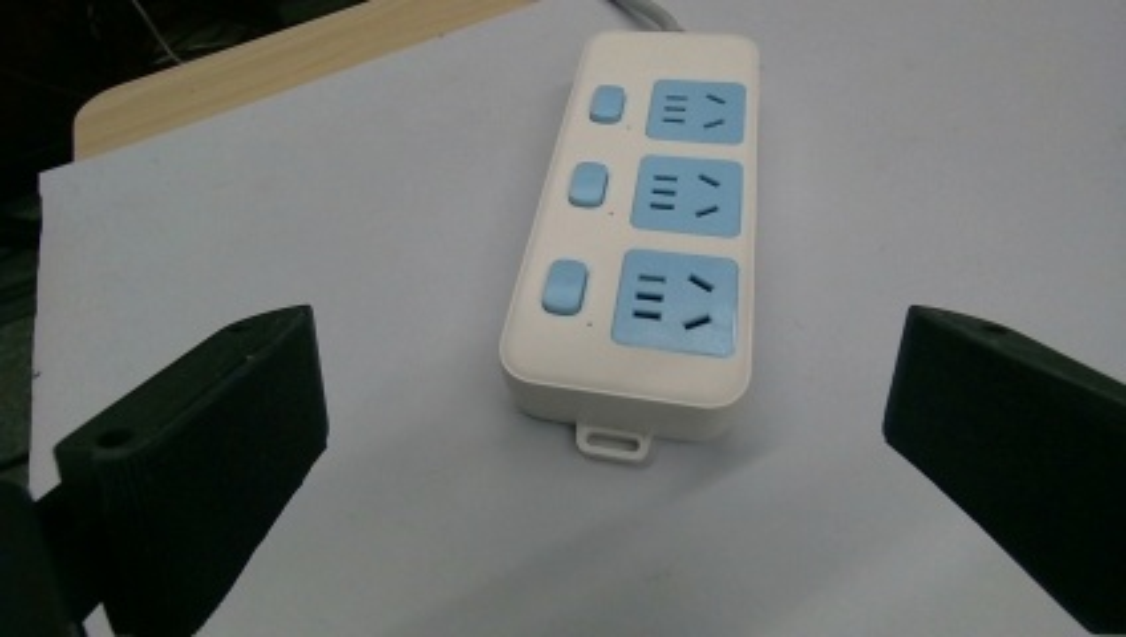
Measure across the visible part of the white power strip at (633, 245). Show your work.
True size ~ 6.9 cm
Edge pixels: (529, 243), (752, 249)
Apparent size = sqrt((752 - 529)**2 + (249 - 243)**2) = 223 px
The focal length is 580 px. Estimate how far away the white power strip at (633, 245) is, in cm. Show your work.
Distance from the camera = focal length * true size / apparent size = 580 * 6.9 / 223 = 17.9 cm
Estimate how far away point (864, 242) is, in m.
0.208
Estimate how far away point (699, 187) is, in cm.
19.0
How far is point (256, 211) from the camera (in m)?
0.246
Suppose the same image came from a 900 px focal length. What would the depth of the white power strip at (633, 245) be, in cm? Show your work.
Distance from the camera = focal length * true size / apparent size = 900 * 6.9 / 223 = 27.8 cm
